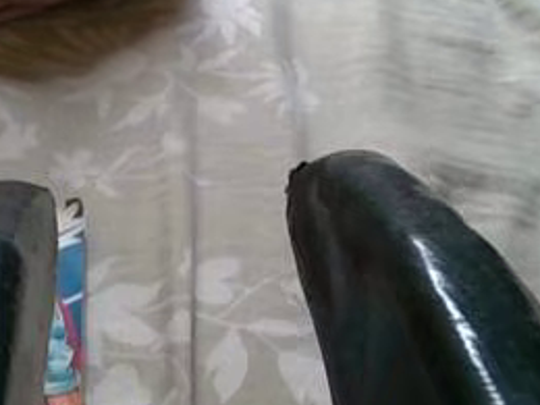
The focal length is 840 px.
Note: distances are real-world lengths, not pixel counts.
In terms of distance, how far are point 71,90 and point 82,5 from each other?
93 millimetres

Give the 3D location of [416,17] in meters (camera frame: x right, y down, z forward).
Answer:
(0.108, -0.140, 0.649)

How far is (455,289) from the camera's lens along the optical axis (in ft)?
0.226

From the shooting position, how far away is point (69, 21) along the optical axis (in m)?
0.591

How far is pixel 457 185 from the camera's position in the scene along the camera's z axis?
536 millimetres

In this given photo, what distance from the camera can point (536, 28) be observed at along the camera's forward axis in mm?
664

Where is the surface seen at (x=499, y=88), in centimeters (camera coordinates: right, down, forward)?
(15.8, -8.0, 60.9)

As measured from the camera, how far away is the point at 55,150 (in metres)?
0.505

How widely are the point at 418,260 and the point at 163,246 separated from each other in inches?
15.79

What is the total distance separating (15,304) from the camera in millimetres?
67

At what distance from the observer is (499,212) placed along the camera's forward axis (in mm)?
528

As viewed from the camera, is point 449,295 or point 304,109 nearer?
point 449,295

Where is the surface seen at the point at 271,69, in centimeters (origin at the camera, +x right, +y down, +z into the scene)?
(-0.1, -9.2, 58.5)

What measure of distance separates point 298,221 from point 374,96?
0.489 m

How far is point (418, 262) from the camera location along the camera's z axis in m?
0.072

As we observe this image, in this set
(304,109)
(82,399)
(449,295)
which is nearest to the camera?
(449,295)

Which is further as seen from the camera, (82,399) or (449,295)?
(82,399)

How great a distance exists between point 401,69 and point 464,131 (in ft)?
0.222

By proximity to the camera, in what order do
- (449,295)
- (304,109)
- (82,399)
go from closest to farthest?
(449,295)
(82,399)
(304,109)

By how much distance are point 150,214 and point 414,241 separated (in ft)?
1.358

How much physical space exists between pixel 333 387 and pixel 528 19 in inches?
24.68

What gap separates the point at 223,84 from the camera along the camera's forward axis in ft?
1.860
